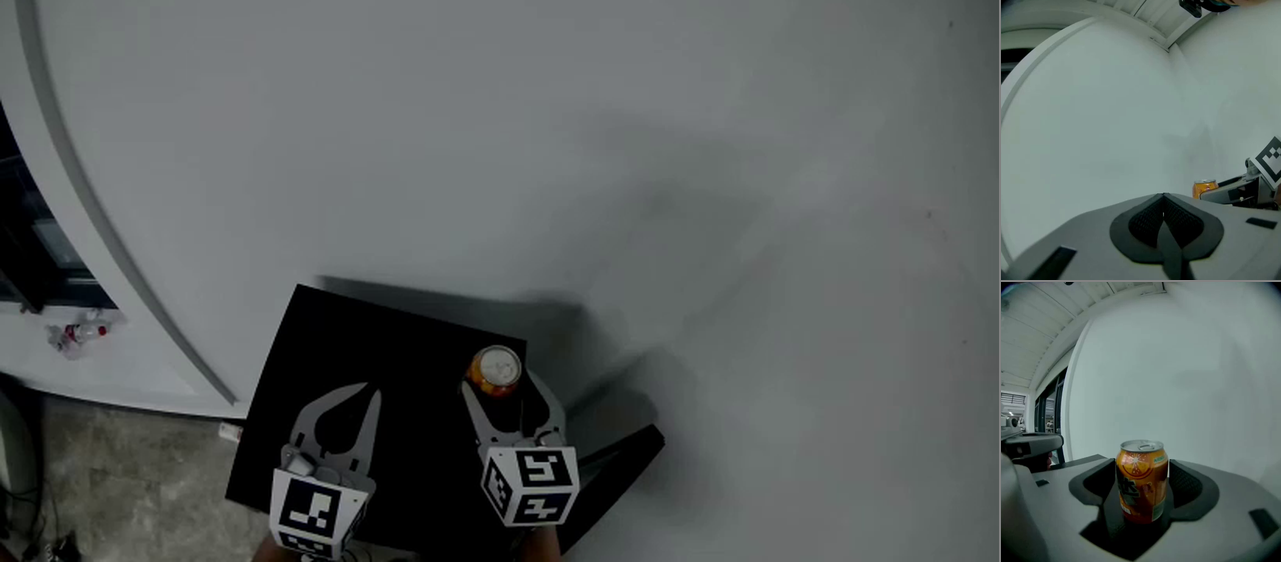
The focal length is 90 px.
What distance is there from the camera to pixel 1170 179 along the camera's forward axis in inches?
15.36

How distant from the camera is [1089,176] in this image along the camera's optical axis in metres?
0.270

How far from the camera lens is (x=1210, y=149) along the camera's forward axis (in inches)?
17.31

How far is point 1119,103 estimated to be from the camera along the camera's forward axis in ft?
1.307

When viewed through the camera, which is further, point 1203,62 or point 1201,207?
point 1203,62

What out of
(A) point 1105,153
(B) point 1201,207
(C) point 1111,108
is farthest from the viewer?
(C) point 1111,108

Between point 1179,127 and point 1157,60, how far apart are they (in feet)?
2.184

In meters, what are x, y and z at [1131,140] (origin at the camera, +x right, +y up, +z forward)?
(-0.038, -0.004, 0.369)

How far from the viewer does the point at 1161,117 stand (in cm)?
48.6

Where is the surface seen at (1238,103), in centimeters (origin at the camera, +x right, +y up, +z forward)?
(53.6, 22.5, 33.4)

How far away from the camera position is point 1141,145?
38.3 cm

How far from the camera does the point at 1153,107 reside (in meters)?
0.483

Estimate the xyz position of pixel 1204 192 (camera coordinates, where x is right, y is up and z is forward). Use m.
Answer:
(0.127, -0.111, 0.146)

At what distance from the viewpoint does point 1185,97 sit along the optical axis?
0.637m

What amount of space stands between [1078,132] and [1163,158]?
34.9cm

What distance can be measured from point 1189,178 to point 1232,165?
0.253 m

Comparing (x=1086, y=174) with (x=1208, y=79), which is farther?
(x=1208, y=79)

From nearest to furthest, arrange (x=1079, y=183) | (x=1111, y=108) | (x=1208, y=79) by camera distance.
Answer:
(x=1079, y=183) < (x=1111, y=108) < (x=1208, y=79)

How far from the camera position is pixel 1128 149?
0.355 metres

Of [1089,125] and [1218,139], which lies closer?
[1089,125]

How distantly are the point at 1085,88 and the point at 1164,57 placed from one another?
0.933 metres

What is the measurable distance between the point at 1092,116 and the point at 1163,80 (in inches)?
22.32

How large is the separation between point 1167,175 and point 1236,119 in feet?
1.605
